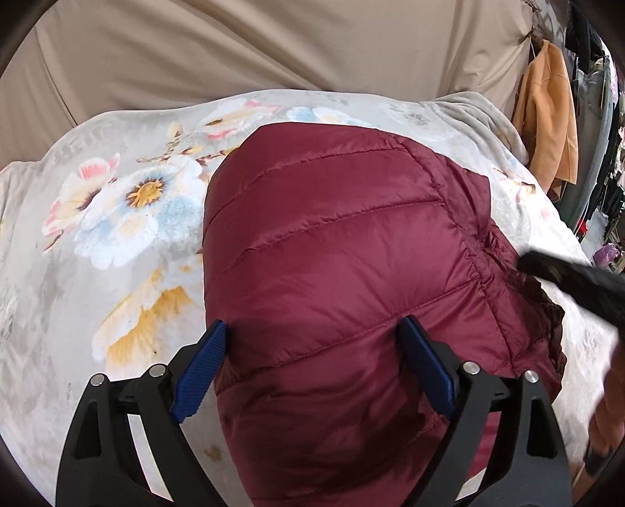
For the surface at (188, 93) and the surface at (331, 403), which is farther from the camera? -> The surface at (188, 93).
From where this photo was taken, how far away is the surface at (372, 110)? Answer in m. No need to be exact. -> 0.44 metres.
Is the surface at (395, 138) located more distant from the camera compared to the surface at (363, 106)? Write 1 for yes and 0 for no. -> 0
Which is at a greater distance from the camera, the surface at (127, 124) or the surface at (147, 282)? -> The surface at (127, 124).
